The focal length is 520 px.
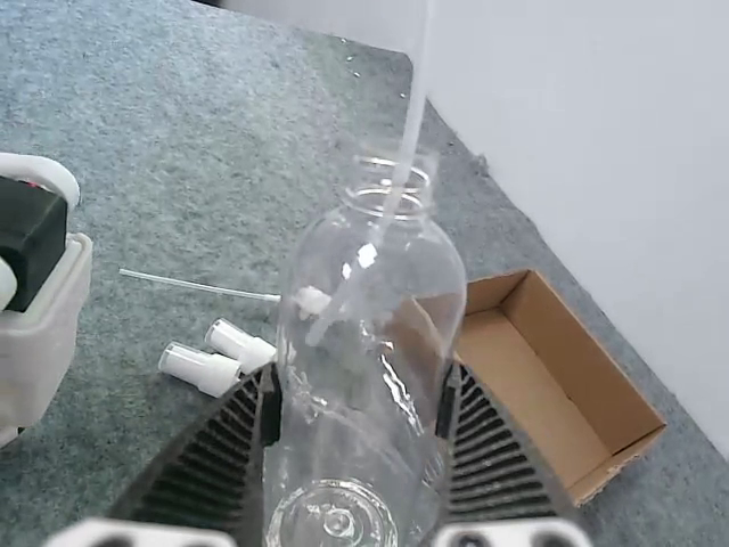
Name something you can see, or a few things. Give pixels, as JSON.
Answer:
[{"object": "open cardboard box", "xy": [547, 389]}, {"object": "clear bottle", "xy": [365, 296]}]

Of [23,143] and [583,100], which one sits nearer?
[23,143]

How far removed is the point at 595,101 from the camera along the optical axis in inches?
21.46

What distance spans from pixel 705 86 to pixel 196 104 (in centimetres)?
46.2

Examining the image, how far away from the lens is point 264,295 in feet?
1.151

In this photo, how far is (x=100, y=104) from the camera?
42.6 cm

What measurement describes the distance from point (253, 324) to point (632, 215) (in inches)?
16.08

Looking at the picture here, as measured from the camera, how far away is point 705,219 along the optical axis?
47.6cm

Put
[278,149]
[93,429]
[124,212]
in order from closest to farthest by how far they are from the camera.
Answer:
[93,429]
[124,212]
[278,149]

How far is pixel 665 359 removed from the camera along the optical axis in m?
0.509

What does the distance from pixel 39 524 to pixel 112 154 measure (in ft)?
0.866

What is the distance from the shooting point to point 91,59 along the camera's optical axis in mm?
463

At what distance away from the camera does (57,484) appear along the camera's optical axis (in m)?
0.232

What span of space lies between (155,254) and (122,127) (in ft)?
0.473

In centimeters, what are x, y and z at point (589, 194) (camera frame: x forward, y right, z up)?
(56.3, 25.0, 8.3)

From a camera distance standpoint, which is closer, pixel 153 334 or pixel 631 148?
pixel 153 334

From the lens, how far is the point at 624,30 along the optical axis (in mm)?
509

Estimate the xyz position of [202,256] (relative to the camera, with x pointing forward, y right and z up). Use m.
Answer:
(0.351, -0.107, 0.010)
